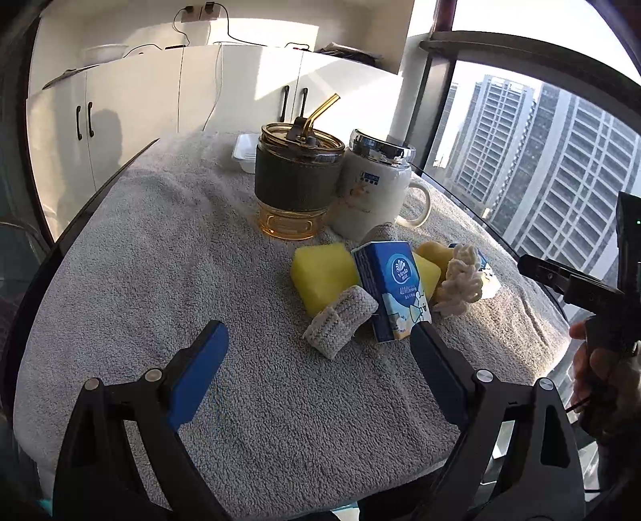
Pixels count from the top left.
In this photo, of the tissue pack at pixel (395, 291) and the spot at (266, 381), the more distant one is the tissue pack at pixel (395, 291).
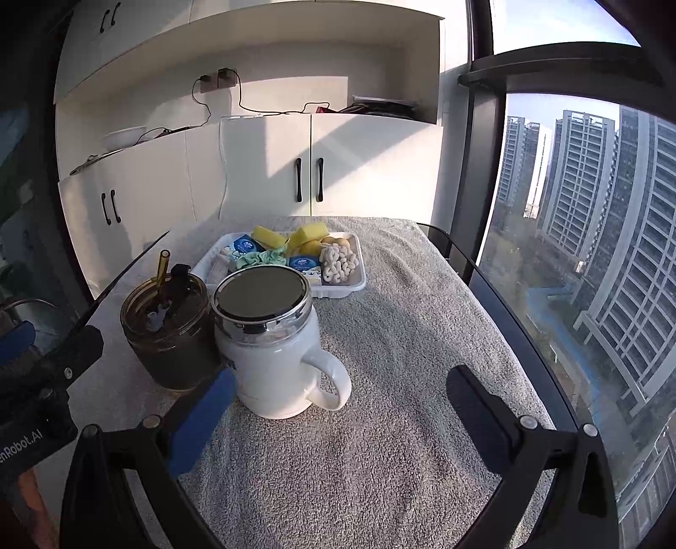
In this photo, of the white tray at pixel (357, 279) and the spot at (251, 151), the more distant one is the spot at (251, 151).
